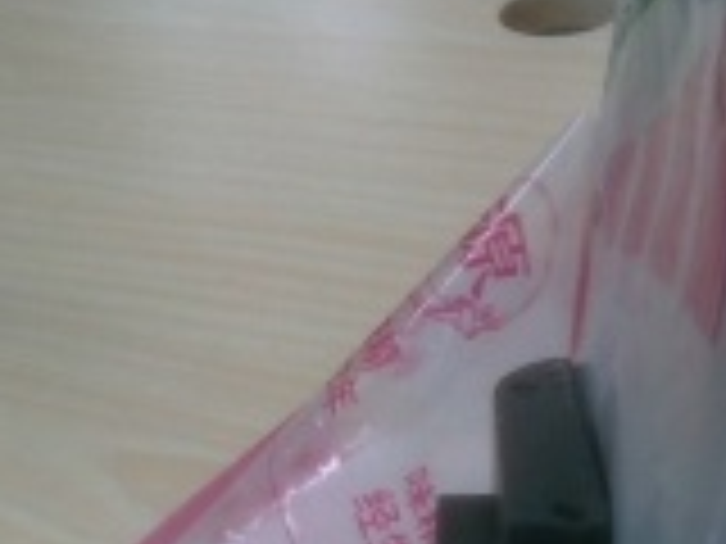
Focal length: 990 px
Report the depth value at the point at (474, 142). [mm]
It's roughly 335 mm from the lens.

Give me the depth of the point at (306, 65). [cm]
Its depth is about 40.8 cm.

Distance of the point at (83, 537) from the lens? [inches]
It's 8.8 in away.

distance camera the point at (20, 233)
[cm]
That's 34.0 cm.

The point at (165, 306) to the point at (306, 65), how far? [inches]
My estimate is 6.0 in.

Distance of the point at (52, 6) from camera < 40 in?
Yes

